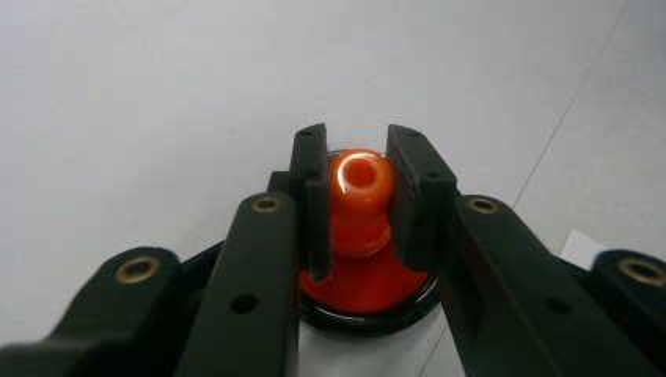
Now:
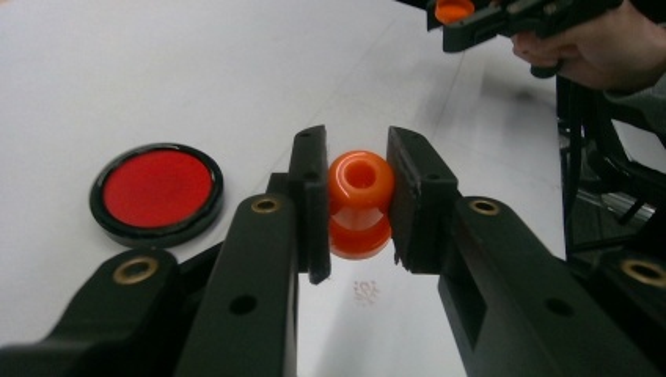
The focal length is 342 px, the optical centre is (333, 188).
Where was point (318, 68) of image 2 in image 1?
[553, 26]
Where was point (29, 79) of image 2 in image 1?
[176, 35]
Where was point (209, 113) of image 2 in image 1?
[405, 95]
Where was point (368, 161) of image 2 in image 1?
moved
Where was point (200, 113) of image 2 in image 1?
[392, 94]
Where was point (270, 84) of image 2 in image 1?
[487, 50]
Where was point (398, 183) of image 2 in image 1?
on the gripper
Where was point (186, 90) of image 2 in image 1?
[368, 56]
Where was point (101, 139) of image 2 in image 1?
[262, 127]
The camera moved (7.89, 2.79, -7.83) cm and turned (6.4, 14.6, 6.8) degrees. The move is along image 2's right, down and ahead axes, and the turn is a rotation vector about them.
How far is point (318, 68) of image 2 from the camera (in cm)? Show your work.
Same point in image 1: (553, 26)
Lens distortion: small
Corrected for the turn = (553, 26) rotated by (-6.4, -14.6, -6.8) degrees = (424, 69)
Shift in x = 424 - 318 = 106 px
Pixels from centre = 424 - 333 = 91 px
Depth = (focal length · move right - pixels from centre · move ahead) / shift = (342 · 7.89 - 91 · (-7.83)) / 106 = (2698.38 - (-712.53)) / 106 = 3410.91 / 106 = 32.2 cm
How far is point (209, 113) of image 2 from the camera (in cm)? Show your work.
Same point in image 1: (405, 95)
Lens distortion: small
Corrected for the turn = (405, 95) rotated by (-6.4, -14.6, -6.8) degrees = (307, 134)
Shift in x = 307 - 209 = 98 px
Pixels from centre = 307 - 333 = -26 px
Depth = (focal length · move right - pixels from centre · move ahead) / shift = (342 · 7.89 - (-26) · (-7.83)) / 98 = (2698.38 - 203.58) / 98 = 2494.8 / 98 = 25.5 cm
